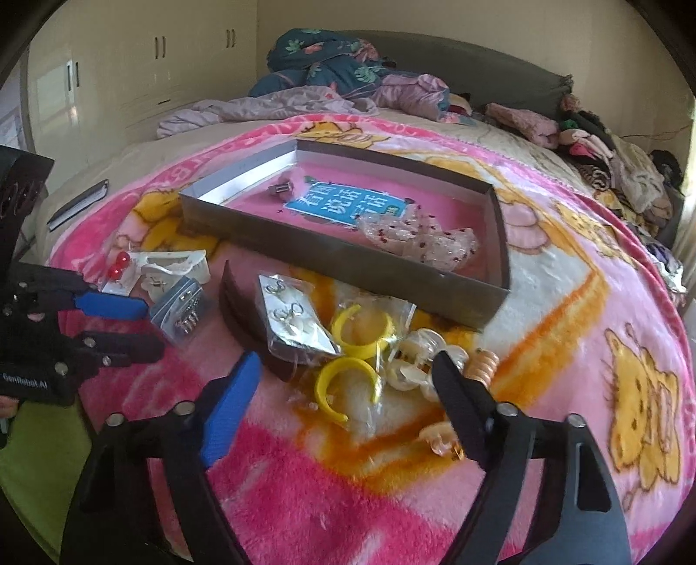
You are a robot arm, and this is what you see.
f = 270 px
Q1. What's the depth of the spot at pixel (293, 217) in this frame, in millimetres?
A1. Roughly 260 millimetres.

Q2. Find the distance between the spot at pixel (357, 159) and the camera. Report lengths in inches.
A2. Its depth is about 13.9 inches.

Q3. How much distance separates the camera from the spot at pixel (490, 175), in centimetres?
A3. Its depth is about 44.0 centimetres.

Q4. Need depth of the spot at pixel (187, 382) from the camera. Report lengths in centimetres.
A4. Roughly 14.2 centimetres.

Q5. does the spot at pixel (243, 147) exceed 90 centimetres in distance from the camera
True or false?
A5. false

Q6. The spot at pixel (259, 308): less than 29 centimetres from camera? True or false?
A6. true

